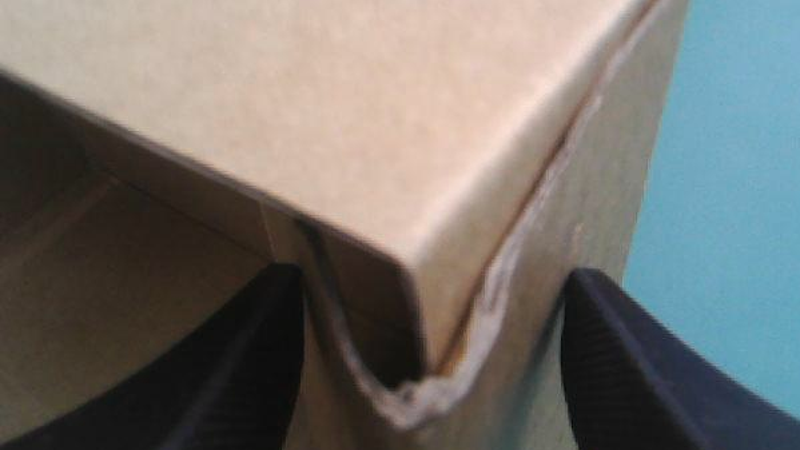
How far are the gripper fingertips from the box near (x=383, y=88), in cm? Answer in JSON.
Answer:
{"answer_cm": 5.3}
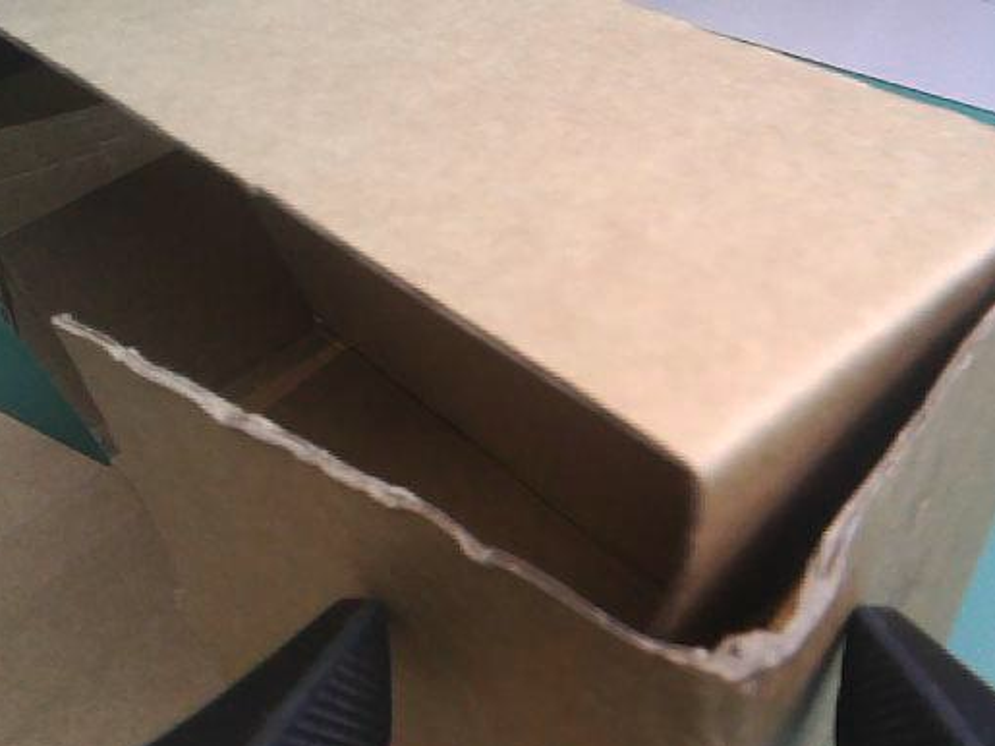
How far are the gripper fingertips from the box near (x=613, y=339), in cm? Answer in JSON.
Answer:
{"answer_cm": 4.3}
